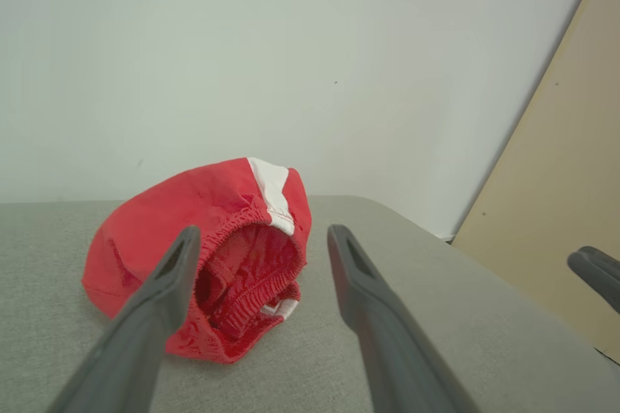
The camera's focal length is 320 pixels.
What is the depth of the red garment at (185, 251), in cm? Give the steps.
Real span: about 14.9 cm
Edge pixels: (95, 236), (299, 271)
Apparent span = sqrt((299 - 95)^2 + (271 - 236)^2) = 207 px
Depth = focal length * real span / apparent span = 320 * 14.9 / 207 = 23.0 cm
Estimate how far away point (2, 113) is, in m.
0.437
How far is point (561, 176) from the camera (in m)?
1.037
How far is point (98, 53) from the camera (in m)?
0.464
